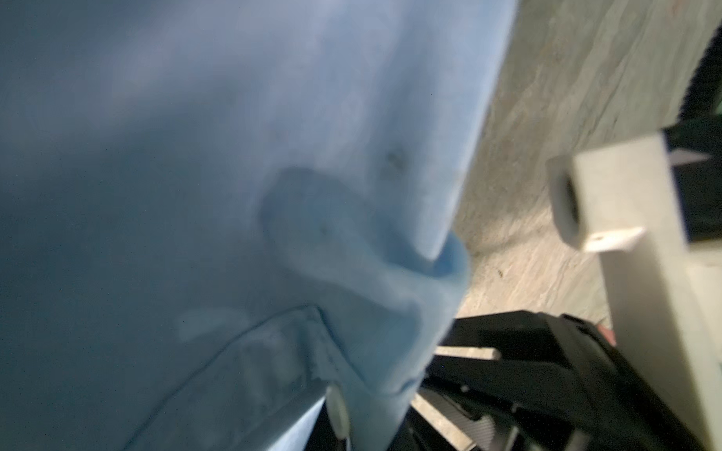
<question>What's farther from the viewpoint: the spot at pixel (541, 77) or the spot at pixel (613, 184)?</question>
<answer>the spot at pixel (541, 77)</answer>
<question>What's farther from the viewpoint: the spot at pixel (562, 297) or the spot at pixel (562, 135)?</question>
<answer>the spot at pixel (562, 297)</answer>
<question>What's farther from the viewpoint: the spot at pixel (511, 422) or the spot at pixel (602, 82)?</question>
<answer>the spot at pixel (602, 82)</answer>
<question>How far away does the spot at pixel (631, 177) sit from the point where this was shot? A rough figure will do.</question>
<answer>approximately 72 mm</answer>
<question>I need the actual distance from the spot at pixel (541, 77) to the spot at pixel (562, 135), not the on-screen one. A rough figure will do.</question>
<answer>approximately 50 mm</answer>
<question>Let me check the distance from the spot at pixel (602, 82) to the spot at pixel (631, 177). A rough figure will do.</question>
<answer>approximately 177 mm</answer>
